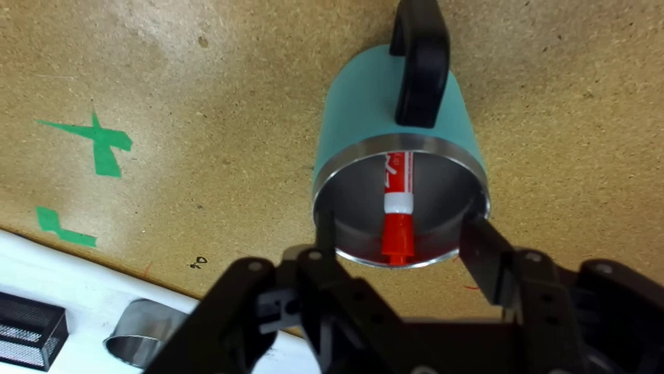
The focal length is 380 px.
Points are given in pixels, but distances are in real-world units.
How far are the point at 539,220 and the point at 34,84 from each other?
0.428 meters

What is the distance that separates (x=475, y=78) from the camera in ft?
0.829

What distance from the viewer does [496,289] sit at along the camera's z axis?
135mm

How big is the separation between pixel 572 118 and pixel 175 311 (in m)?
0.484

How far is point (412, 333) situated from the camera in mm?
79

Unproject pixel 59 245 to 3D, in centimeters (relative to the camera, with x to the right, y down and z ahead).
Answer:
(-31.5, 6.5, 44.1)

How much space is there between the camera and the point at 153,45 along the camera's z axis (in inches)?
10.14

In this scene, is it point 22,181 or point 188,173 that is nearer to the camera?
point 188,173

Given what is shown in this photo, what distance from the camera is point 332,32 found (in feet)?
0.789

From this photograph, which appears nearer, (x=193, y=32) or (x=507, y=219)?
(x=193, y=32)

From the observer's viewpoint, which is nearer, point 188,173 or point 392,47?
point 392,47

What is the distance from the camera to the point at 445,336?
9.0cm

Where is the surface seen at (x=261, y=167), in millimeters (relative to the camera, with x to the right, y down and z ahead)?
(-60, -19, 326)

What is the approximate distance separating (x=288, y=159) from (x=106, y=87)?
14.6 cm

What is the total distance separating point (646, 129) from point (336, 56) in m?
0.222

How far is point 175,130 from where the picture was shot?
308 mm

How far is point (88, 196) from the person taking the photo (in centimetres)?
37.5

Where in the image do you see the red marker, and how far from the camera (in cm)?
[398,234], 20.8 cm
